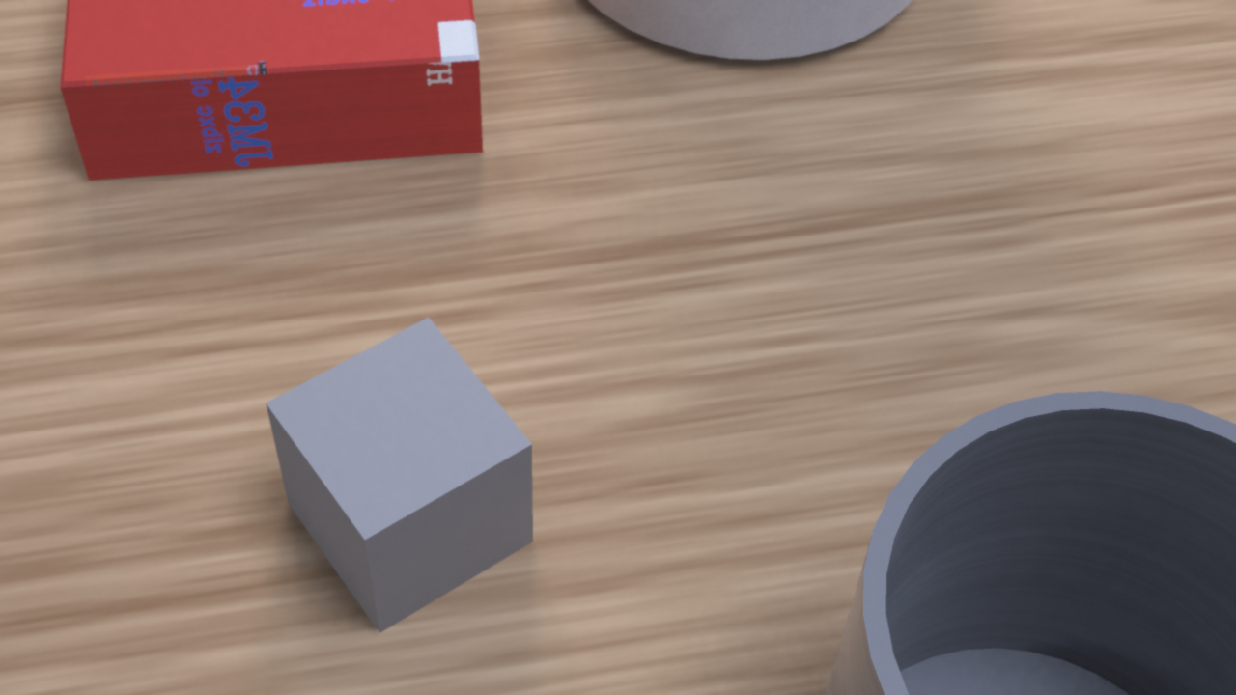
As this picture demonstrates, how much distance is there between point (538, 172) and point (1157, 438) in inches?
6.46

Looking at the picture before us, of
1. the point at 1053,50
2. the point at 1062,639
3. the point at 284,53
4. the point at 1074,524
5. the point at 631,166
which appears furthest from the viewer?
the point at 1053,50

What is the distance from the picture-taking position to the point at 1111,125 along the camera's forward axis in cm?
39.5

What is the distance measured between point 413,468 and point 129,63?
0.379 ft

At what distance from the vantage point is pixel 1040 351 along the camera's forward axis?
35.8 centimetres

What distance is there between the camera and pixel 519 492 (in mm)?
311

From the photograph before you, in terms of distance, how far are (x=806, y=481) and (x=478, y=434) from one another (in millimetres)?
70

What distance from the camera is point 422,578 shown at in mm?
311

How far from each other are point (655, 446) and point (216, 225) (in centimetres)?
10.4

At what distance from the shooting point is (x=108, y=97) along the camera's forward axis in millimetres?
357

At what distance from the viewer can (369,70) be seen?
1.181 feet

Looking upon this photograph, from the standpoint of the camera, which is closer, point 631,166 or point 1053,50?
point 631,166

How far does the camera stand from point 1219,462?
256mm

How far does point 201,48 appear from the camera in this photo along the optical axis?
35.9cm

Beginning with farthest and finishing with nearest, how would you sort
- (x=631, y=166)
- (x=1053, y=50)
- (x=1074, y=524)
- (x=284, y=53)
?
(x=1053, y=50), (x=631, y=166), (x=284, y=53), (x=1074, y=524)

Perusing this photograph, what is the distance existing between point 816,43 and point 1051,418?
0.164 metres

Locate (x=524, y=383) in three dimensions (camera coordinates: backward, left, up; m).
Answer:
(-0.349, 0.018, -0.007)

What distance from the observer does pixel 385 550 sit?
296 mm

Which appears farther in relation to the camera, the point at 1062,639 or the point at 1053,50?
the point at 1053,50

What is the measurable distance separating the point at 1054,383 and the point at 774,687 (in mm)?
89

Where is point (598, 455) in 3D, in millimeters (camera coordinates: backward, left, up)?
(-340, 4, -20)

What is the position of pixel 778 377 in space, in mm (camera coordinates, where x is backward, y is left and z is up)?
(-352, -32, -6)
